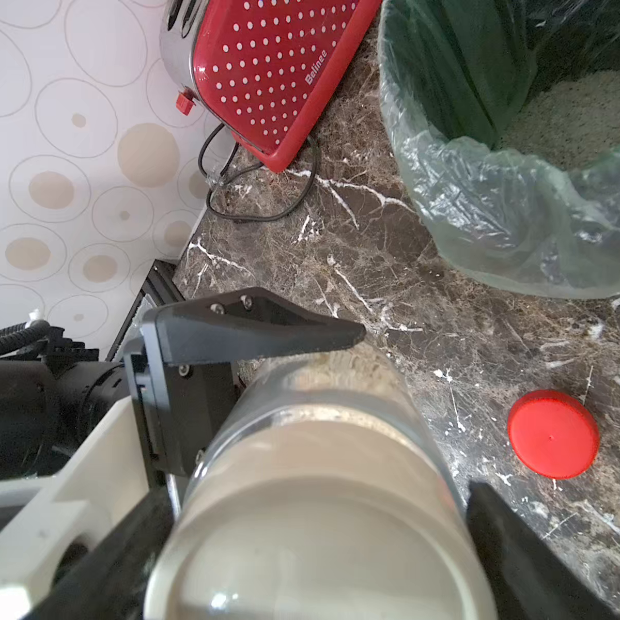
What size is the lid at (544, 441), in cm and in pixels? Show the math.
Physical span: about 6.8 cm
Edges: (524, 462), (582, 405)
Apparent span = sqrt((582 - 524)^2 + (462 - 405)^2) = 81 px
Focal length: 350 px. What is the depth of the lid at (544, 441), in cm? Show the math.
Distance from the camera = focal length * physical span / apparent span = 350 * 6.8 / 81 = 29.4 cm
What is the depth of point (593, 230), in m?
0.125
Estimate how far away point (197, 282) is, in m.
0.649
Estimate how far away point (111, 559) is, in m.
0.071
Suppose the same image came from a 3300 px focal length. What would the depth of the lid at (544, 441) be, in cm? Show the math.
Distance from the camera = focal length * physical span / apparent span = 3300 * 6.8 / 81 = 277.0 cm
